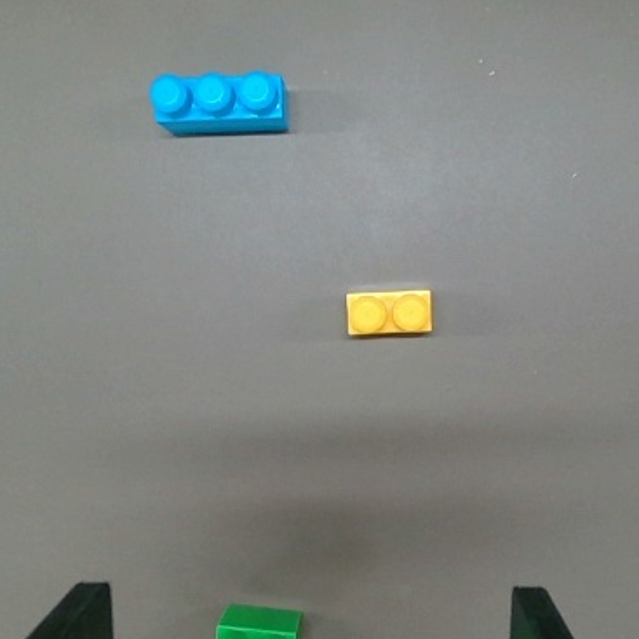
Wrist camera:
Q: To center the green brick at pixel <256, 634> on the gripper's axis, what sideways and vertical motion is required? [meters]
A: The alignment correction needed for the green brick at pixel <256, 634> in the gripper frame is 0.069 m to the left and 0.196 m down.
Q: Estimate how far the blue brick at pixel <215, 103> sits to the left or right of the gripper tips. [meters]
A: Approximately 0.092 m to the left.
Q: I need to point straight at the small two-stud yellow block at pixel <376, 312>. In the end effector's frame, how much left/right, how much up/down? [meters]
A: The gripper should go 0.024 m to the right and 0.057 m up.
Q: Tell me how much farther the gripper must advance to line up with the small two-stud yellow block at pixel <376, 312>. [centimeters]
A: I'd say 34.3 cm.
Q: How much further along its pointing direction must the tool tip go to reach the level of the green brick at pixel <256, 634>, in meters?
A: Estimated 0.347 m.
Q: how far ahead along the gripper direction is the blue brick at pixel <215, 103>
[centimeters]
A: Looks like 33.8 cm.
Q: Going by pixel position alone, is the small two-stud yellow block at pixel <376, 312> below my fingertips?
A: No.
